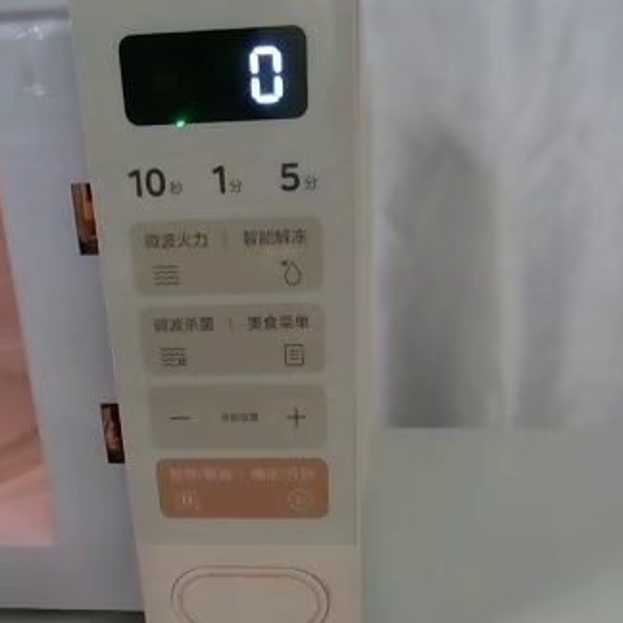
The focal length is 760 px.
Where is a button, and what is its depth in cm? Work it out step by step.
Pixel: (250, 600)
Endpoints: (174, 599), (327, 599)
Apparent size = 327 - 174 = 153 px
True size ≈ 5.7 cm
Depth = focal length * true size / apparent size = 760 * 5.7 / 153 = 28.3 cm
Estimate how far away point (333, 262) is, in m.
0.228
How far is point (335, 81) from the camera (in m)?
0.209
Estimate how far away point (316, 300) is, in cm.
23.3
